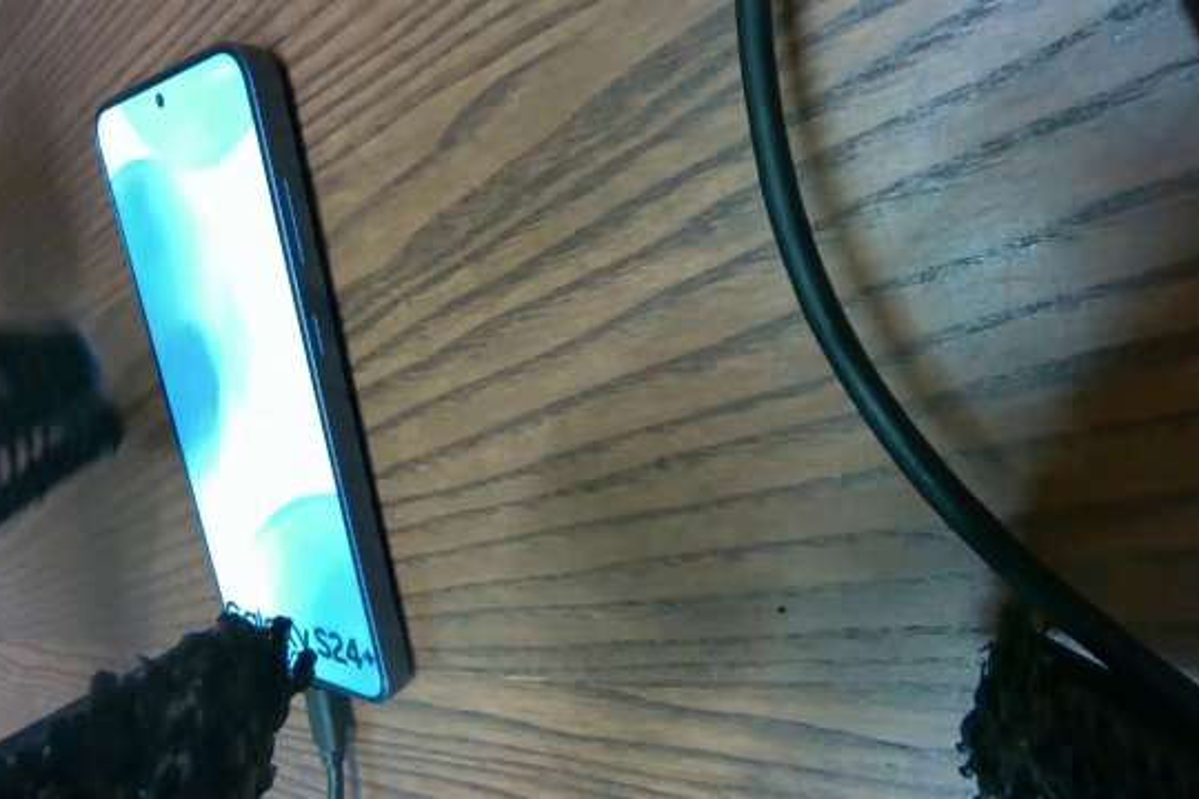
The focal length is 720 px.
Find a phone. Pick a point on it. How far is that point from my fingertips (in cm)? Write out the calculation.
Where the fingertips would meet: pixel (638, 660), depth ≈ 9.5 cm
Phone: pixel (194, 132), depth ≈ 16.7 cm
Forward = object depth − fingertip depth = 16.7 − 9.5 = 7.2 cm
Right of the fingertips ≈ -10.4 cm
Down from the fingertips ≈ -9.7 cm
Total distance = √(forward² + right² + down²) = √(7.2² + (-10.4)² + (-9.7)²) = 15.9 cm
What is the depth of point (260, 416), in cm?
18.2
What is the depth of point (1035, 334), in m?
0.10
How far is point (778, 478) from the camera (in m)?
0.12
